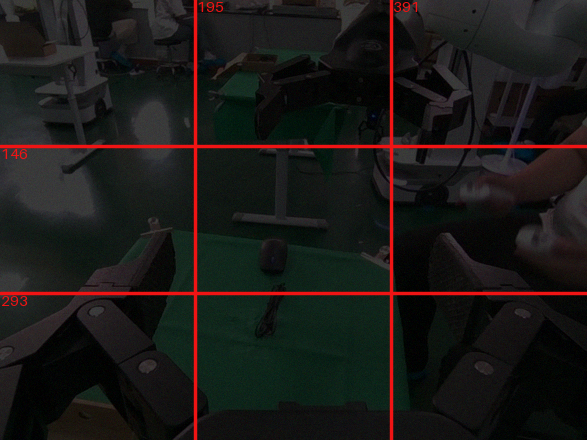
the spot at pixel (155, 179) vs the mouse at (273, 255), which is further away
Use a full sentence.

When the spot at pixel (155, 179) and the mouse at (273, 255) are compared by camera distance, the farther is the spot at pixel (155, 179).

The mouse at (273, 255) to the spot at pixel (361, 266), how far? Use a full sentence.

The real-world distance between the mouse at (273, 255) and the spot at pixel (361, 266) is approximately 0.7 feet.

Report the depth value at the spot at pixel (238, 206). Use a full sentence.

The spot at pixel (238, 206) lies at roughly 8.5 feet from the camera.

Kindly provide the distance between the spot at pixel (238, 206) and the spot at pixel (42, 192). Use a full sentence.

The segment joining the spot at pixel (238, 206) and the spot at pixel (42, 192) has a length of 4.3 feet.

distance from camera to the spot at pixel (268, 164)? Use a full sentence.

The distance from the camera to the spot at pixel (268, 164) is 10.2 feet.

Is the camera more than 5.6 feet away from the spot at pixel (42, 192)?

Yes.

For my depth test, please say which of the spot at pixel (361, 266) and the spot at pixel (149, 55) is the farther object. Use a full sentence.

Of the two, the spot at pixel (361, 266) and the spot at pixel (149, 55), the farther is the spot at pixel (149, 55).

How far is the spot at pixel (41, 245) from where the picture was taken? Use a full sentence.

In camera coordinates, the spot at pixel (41, 245) has a depth of 7.0 feet.

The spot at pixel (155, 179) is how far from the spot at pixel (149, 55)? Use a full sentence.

The segment joining the spot at pixel (149, 55) and the spot at pixel (155, 179) has a length of 10.2 feet.

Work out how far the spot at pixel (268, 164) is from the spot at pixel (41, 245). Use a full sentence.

The vector from the spot at pixel (268, 164) to the spot at pixel (41, 245) has a length of 5.4 feet.

